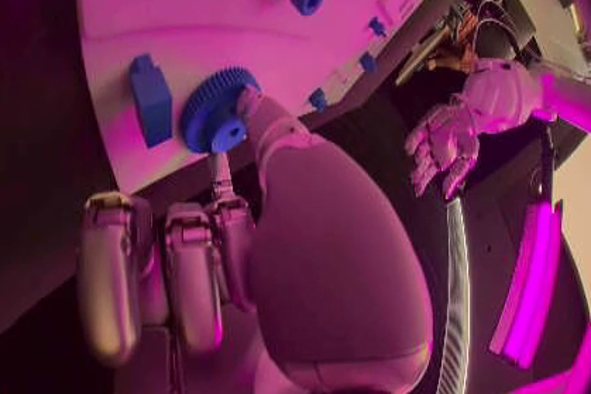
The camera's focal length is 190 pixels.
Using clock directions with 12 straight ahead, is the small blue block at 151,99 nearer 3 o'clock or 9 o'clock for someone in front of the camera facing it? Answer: 3 o'clock
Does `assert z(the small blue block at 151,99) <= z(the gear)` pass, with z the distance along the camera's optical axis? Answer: yes
